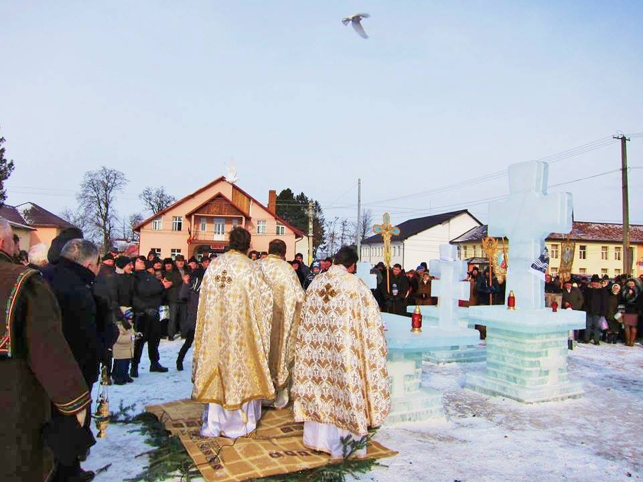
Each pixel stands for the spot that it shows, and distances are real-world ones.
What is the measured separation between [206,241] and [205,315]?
3713 centimetres

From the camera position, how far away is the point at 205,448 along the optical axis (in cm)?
434

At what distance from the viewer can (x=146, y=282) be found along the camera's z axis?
7523 mm

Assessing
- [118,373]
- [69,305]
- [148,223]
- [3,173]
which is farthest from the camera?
[148,223]

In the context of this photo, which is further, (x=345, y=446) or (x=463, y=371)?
(x=463, y=371)

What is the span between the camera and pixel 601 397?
6.83 m

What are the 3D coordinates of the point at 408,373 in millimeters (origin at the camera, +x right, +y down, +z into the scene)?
(994, 1524, 5523)

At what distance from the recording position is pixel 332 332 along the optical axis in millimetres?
4273

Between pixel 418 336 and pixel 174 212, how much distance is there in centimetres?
3969

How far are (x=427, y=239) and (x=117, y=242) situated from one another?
34307mm

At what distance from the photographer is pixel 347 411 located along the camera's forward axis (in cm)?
414

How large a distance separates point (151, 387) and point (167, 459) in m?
2.59

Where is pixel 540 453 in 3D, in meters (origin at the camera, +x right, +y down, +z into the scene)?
(2.10, 2.04, 4.62)

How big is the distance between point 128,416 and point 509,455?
3947mm

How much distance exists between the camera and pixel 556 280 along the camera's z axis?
13852mm

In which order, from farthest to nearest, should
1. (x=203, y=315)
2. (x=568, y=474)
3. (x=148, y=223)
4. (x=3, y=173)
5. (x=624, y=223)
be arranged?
(x=148, y=223)
(x=3, y=173)
(x=624, y=223)
(x=203, y=315)
(x=568, y=474)

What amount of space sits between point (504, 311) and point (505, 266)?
30.9ft

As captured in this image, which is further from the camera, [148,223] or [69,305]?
[148,223]

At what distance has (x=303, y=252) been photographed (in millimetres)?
54219

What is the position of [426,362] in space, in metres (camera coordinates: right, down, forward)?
(1.93, 2.24, 8.87)

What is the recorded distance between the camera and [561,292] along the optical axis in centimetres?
1283

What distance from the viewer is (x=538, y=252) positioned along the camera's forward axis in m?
6.72
